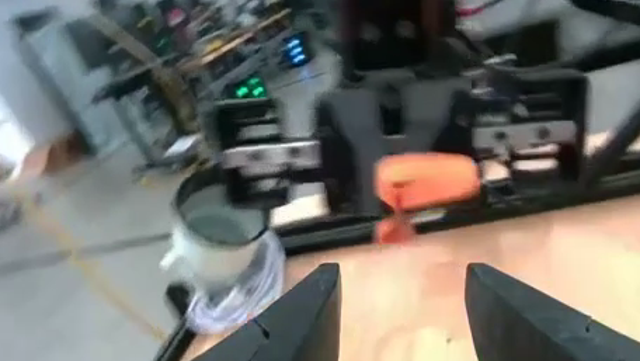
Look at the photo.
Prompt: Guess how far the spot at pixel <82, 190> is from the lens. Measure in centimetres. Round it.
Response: Somewhere near 530 centimetres.

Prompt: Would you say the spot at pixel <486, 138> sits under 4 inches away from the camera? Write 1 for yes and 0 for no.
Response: 0

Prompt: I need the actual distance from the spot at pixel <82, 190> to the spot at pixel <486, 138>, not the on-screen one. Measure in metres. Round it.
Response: ~5.77 metres

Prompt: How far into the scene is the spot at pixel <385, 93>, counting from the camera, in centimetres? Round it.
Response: Roughly 21 centimetres from the viewpoint.

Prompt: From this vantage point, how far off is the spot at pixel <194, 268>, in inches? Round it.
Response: 22 inches or so.

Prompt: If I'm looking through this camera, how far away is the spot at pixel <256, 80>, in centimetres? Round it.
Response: Its depth is about 533 centimetres.

